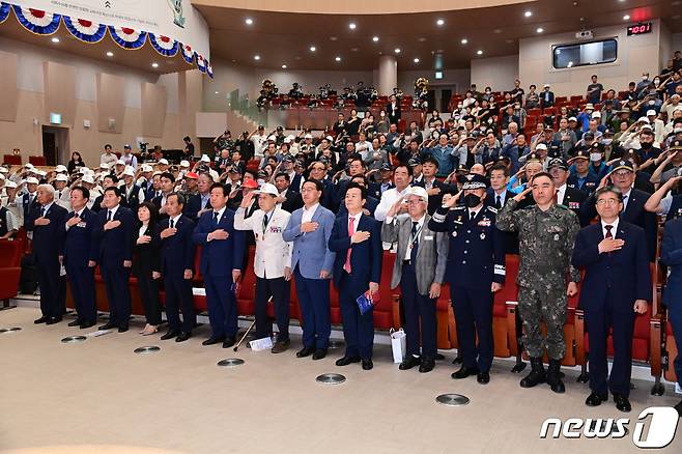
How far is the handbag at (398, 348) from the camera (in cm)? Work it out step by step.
Edges: (398, 328), (398, 364)
Physical size ≈ 30.3 cm
Apparent size = 364 − 328 = 36 px
Focal length ≈ 580 px
Distance = focal length × physical size ÷ apparent size = 580 × 30.3 ÷ 36 = 488.2 cm
